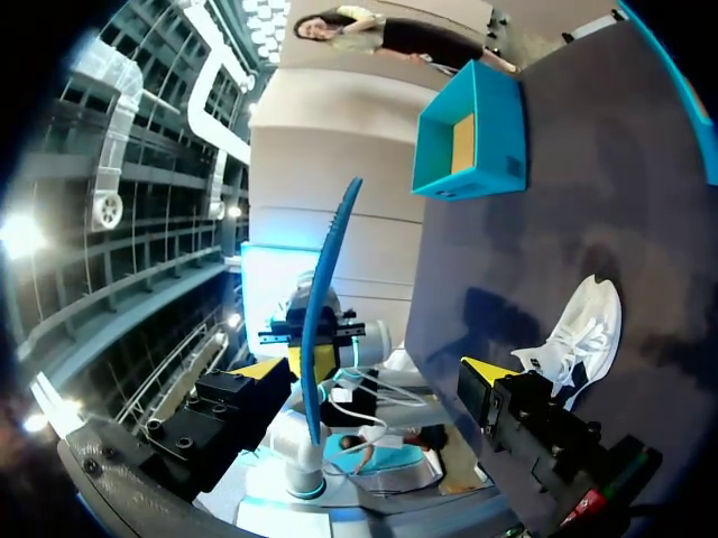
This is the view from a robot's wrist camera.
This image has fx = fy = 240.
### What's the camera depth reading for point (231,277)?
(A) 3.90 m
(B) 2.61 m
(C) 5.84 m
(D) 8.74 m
C

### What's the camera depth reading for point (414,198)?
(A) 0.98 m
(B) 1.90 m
B

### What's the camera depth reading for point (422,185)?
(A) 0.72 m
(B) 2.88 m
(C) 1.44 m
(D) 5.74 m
A

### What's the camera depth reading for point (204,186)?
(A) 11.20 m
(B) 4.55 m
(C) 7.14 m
B

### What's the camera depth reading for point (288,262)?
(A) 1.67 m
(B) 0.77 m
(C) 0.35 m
A

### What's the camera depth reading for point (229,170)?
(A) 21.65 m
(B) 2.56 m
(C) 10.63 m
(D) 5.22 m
D

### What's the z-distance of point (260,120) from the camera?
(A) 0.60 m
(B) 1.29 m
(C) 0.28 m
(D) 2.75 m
B

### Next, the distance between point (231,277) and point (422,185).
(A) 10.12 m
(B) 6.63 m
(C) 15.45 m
B

